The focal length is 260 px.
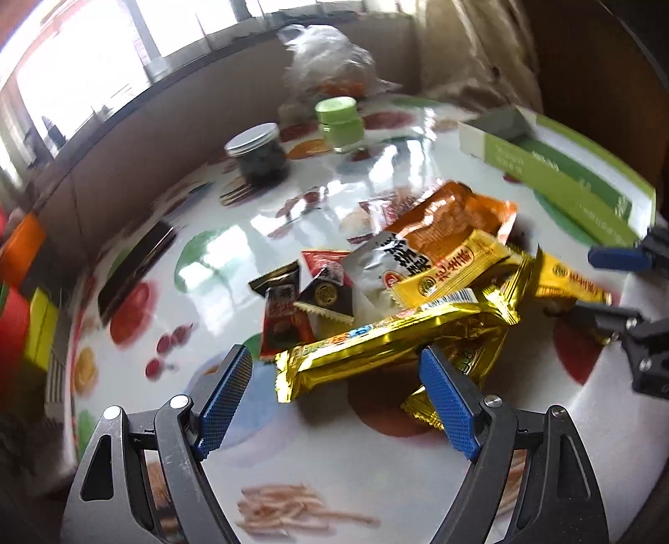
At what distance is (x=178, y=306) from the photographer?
213mm

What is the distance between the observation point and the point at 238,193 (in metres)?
0.309

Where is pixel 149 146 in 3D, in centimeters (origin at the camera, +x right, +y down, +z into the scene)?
(-38.0, -27.9, 37.6)

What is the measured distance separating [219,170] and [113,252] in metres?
0.261

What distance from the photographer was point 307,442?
124 millimetres

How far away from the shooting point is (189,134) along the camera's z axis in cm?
41.3

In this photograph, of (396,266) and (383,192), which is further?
(383,192)

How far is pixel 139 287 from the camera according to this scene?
0.253 m

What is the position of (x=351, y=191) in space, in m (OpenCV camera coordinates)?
(0.018, -0.089, 0.245)

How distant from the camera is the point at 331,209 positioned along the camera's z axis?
0.235 metres

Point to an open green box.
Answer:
(560,167)

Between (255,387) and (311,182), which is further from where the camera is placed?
(311,182)

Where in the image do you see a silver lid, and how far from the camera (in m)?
[252,138], 0.267 m

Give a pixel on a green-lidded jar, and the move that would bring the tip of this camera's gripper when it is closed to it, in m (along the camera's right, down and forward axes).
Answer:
[338, 121], offset (0.008, -0.226, 0.137)

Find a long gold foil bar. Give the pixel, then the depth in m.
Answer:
[376,347], 0.121 m

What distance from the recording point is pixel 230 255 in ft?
0.766

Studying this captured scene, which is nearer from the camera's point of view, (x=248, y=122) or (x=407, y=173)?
(x=407, y=173)

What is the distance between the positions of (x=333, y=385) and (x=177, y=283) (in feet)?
0.637

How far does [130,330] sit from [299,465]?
231 millimetres

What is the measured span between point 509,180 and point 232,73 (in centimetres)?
54.5

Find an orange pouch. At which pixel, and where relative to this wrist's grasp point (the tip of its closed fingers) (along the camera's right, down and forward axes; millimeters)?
(455, 213), offset (91, -85, 39)

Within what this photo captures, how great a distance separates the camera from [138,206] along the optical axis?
0.423m
